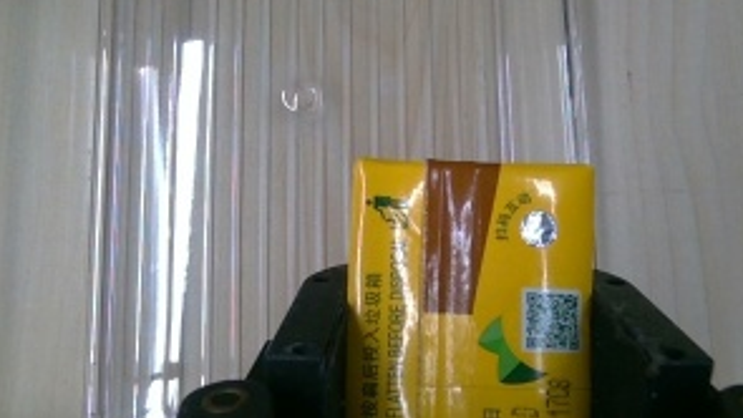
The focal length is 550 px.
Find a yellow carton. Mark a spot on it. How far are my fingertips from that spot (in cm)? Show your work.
Where the fingertips would meet: pixel (450, 298), depth: about 11.2 cm
Yellow carton: pixel (472, 232), depth: about 7.2 cm
Forward = object depth - fingertip depth = 7.2 - 11.2 = -4.0 cm
Right of the fingertips: about 0.0 cm
Down from the fingertips: about -1.1 cm
Total distance = sqrt(forward^2 + right^2 + down^2) = sqrt((-4.0)^2 + 0.0^2 + (-1.1)^2) = 4.1 cm
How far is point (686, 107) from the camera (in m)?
0.213
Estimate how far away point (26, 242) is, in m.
0.199
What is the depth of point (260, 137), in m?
0.206
